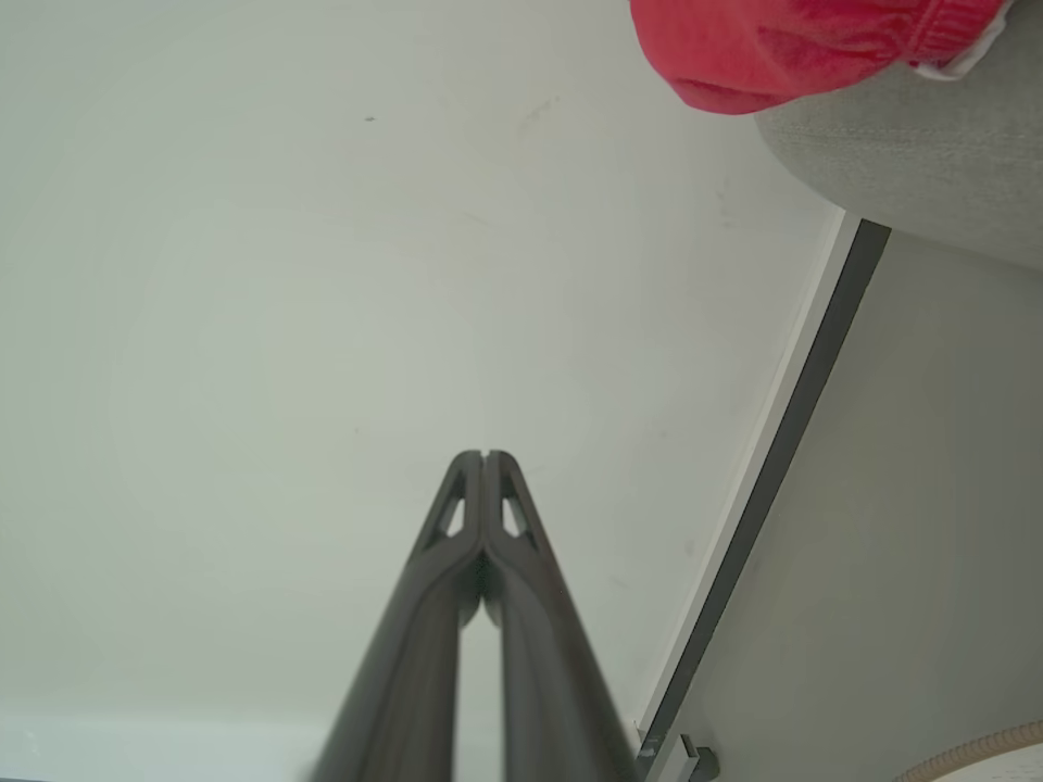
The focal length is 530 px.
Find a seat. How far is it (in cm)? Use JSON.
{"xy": [992, 185], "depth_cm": 19.0}
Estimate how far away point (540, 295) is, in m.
0.620
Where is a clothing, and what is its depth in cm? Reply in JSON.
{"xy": [798, 43], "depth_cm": 16.3}
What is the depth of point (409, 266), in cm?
59.7
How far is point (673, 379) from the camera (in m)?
0.683
